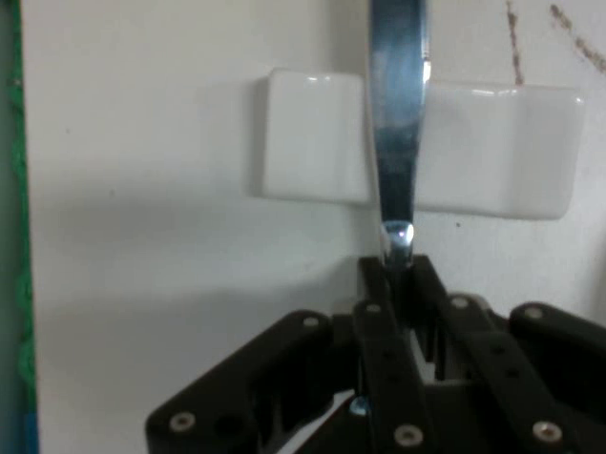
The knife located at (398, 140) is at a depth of 18.6 cm.
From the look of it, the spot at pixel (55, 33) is 21.0 cm from the camera.
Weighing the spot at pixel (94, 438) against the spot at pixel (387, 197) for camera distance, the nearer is the spot at pixel (387, 197).
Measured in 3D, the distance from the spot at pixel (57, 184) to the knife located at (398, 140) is 12.5 cm.
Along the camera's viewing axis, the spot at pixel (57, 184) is 21.4 cm out.
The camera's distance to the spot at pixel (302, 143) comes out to 19.0 cm.
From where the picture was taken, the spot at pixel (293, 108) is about 18.8 cm away.
